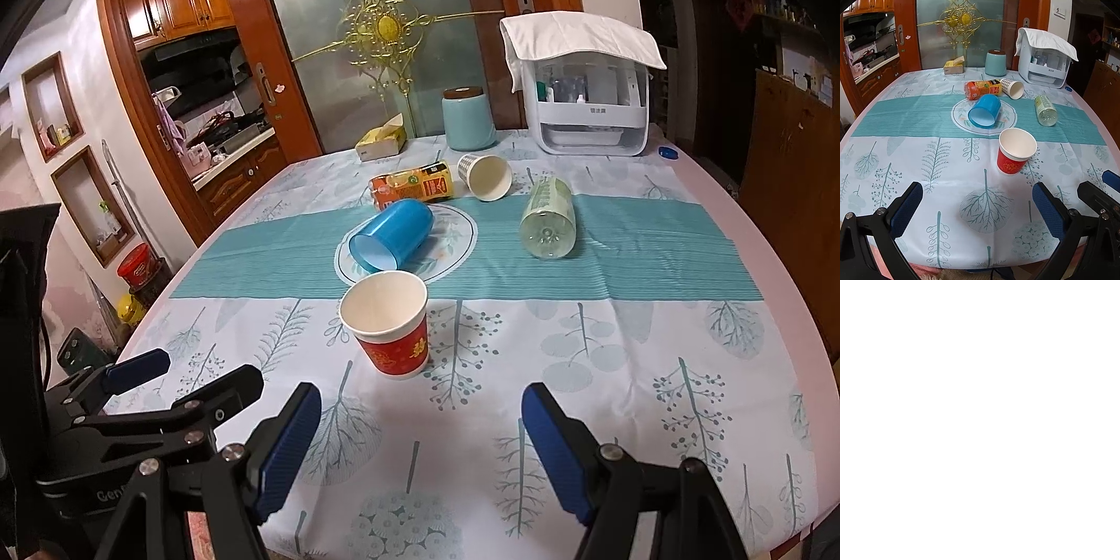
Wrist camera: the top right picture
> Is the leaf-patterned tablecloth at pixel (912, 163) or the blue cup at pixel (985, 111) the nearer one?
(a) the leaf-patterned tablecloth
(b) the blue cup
a
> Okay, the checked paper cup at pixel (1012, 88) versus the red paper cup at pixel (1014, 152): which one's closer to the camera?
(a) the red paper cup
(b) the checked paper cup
a
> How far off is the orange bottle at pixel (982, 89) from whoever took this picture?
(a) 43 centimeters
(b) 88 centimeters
a
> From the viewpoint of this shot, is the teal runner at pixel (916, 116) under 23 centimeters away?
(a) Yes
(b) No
b
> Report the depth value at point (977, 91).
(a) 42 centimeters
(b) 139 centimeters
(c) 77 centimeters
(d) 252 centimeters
a
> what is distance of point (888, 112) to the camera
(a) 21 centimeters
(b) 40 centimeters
b
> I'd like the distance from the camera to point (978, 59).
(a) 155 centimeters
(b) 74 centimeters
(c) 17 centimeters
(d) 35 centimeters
b
